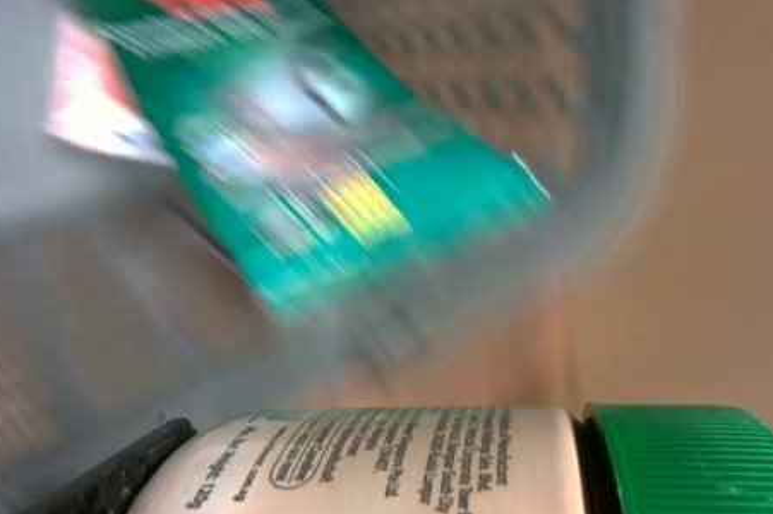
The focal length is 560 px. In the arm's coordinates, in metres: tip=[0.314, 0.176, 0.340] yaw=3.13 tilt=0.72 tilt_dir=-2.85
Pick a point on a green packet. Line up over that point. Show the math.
Green packet: pixel (302, 149)
Going straight down, the gripper lands at: (117, 200)
Error right in the image ≈ 0.056 m
Error up in the image ≈ 0.037 m
Image right, in the arm's axes = (cos(yaw), sin(yaw)) = (cos(3.13), sin(3.13)) = (-1.000, 0.012)
Image up, in the arm's axes = (-sin(yaw), cos(yaw)) = (-0.012, -1.000)
Move = error right × image right + error up × image up = 0.056 × (-1.000, 0.012) + 0.037 × (-0.012, -1.000) = (-0.056, -0.036) m
New position = tip + move = (0.314, 0.176) + (-0.056, -0.036) = (0.258, 0.140) m
Length of the move = √((-0.056)² + (-0.036)²) = 0.067 m
Lined up before moving (within 0.02 m)? 0.067 ≥ 0.02, so no
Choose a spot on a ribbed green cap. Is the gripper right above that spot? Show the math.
Ribbed green cap: pixel (722, 489)
Going straight down, the gripper lands at: (117, 200)
Error right in the image ≈ 0.007 m
Error up in the image ≈ 0.014 m (as if seen from straight overhead; perspective puts the point's pixel below the landing spot)
Image right, in the arm's axes = (cos(yaw), sin(yaw)) = (cos(3.13), sin(3.13)) = (-1.000, 0.012)
Image up, in the arm's axes = (-sin(yaw), cos(yaw)) = (-0.012, -1.000)
Move = error right × image right + error up × image up = 0.007 × (-1.000, 0.012) + 0.014 × (-0.012, -1.000) = (-0.007, -0.014) m
New position = tip + move = (0.314, 0.176) + (-0.007, -0.014) = (0.307, 0.162) m
Length of the move = √((-0.007)² + (-0.014)²) = 0.016 m
Lined up (within 0.02 m)? 0.016 < 0.02, so yes
